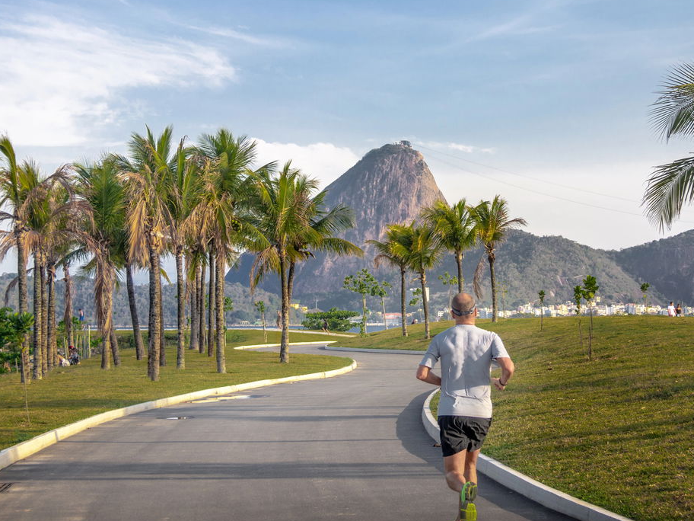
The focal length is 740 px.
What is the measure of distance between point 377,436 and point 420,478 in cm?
353

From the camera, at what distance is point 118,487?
817cm

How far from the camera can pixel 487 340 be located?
235 inches

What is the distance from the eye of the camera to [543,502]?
6.98 meters

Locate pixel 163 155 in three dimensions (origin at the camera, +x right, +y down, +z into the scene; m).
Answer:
(-6.69, -3.83, 27.37)

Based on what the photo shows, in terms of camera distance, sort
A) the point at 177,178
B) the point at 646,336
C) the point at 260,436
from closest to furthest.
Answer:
1. the point at 260,436
2. the point at 646,336
3. the point at 177,178

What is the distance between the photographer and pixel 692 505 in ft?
19.8

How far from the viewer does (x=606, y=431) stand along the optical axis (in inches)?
384

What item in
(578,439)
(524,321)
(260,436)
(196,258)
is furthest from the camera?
(524,321)

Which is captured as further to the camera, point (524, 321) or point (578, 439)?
point (524, 321)

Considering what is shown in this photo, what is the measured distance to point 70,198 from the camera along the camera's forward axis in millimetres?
25875

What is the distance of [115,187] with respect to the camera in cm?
3052

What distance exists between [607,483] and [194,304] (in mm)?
36819

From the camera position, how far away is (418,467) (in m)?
9.10

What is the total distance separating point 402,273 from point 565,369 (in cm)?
3419

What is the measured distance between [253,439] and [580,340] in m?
15.5

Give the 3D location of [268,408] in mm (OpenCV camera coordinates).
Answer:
(-1728, 3263, 16323)

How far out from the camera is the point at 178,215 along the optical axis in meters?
26.5

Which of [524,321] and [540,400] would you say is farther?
[524,321]

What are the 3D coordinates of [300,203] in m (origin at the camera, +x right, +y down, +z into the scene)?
(-2.08, -2.54, 33.13)

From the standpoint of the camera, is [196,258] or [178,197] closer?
[178,197]

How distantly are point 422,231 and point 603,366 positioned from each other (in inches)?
1315

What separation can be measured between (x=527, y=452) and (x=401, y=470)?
1643 mm
